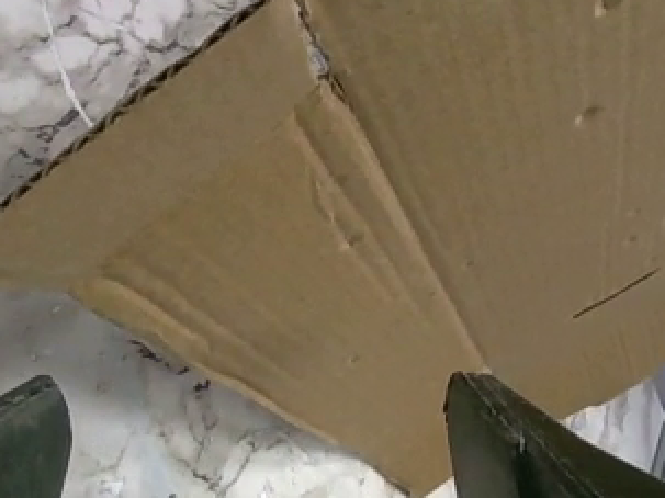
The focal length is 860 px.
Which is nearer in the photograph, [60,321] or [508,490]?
[508,490]

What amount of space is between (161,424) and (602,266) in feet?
0.39

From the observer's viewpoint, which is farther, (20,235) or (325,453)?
(325,453)

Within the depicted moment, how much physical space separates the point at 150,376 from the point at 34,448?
0.08 meters

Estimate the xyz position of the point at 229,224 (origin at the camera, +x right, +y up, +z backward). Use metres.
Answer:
(-0.016, 0.004, -0.136)

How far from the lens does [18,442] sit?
0.12 m

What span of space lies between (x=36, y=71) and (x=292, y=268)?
87mm

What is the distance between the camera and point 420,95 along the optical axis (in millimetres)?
128

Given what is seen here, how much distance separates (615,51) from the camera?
0.14m

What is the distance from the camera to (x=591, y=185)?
7.13 inches

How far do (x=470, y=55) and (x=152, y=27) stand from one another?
5.57 inches

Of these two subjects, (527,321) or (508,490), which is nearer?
(508,490)

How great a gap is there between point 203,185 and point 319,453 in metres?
0.15

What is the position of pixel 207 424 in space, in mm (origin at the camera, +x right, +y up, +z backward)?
(-32, -44, -215)

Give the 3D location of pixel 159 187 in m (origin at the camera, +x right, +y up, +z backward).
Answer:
(-0.024, 0.009, -0.120)

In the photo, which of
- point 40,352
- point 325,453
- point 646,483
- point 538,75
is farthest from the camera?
point 325,453

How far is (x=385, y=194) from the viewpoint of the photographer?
14.8 cm

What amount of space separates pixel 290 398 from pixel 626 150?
9.2cm

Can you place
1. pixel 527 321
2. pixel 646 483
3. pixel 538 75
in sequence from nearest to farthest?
pixel 646 483, pixel 538 75, pixel 527 321

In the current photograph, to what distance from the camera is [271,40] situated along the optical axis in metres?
0.11

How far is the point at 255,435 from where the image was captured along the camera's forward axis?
0.23 m

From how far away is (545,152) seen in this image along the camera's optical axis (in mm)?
160

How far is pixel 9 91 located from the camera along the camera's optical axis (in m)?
0.19
